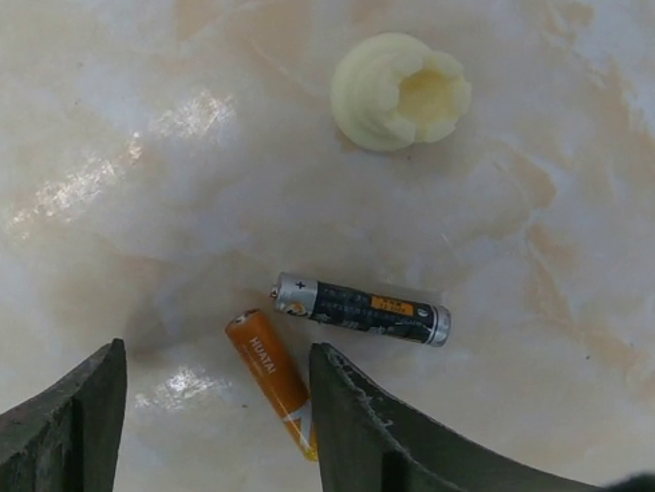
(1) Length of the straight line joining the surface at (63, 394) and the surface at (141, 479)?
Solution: 0.071 m
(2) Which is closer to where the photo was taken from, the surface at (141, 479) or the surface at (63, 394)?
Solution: the surface at (63, 394)
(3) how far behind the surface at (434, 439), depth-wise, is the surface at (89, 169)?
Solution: 0.043 m
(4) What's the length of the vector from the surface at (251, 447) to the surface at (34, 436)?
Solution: 0.086 m
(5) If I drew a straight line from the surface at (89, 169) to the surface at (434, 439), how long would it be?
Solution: 0.097 m
